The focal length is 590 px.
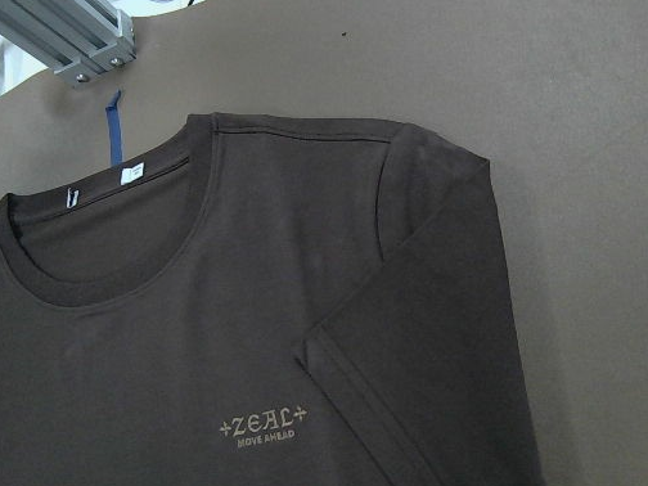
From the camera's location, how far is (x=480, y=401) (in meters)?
0.296

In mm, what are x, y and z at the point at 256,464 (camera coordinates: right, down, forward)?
(-38, 123, 333)

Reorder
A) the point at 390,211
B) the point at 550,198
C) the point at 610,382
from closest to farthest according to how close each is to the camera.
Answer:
the point at 610,382 → the point at 550,198 → the point at 390,211

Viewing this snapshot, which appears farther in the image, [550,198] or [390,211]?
[390,211]

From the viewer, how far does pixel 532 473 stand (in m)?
0.277

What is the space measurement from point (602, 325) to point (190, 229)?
0.248m

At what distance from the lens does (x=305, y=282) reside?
35.2 cm

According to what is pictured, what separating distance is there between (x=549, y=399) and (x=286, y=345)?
0.465 ft

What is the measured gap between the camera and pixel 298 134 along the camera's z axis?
1.248 feet

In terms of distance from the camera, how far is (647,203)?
29.8 centimetres

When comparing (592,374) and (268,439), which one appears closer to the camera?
(592,374)

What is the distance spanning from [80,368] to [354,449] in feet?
0.640

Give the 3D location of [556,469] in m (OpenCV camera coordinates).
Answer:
(0.108, 0.106, 0.284)

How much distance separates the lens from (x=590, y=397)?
0.286 m

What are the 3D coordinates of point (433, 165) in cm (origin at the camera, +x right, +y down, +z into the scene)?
(6.3, -4.5, 34.2)

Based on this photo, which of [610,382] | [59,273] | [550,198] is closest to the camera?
[610,382]

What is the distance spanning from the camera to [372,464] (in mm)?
313

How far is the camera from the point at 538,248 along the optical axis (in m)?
0.312

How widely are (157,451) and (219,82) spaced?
0.247m

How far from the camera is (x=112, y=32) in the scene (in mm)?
417

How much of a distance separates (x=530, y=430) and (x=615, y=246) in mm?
99

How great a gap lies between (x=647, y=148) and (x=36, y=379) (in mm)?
400

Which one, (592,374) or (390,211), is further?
(390,211)
